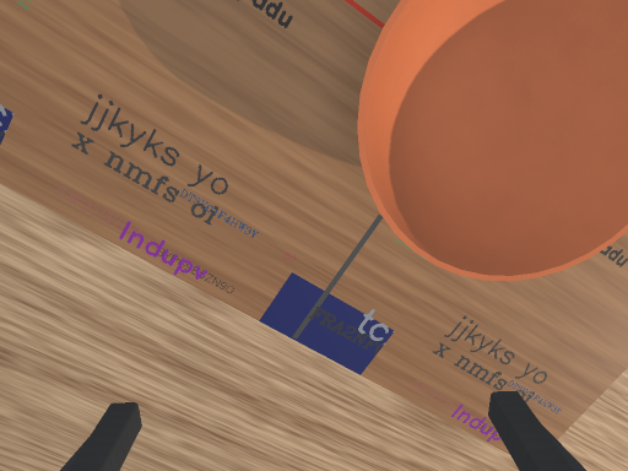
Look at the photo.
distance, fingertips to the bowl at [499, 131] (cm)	21.5
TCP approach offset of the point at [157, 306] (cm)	17.4
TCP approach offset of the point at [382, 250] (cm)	17.8
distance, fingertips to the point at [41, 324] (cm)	25.8
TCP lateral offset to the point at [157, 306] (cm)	10.1 left
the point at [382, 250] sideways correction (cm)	4.7 right
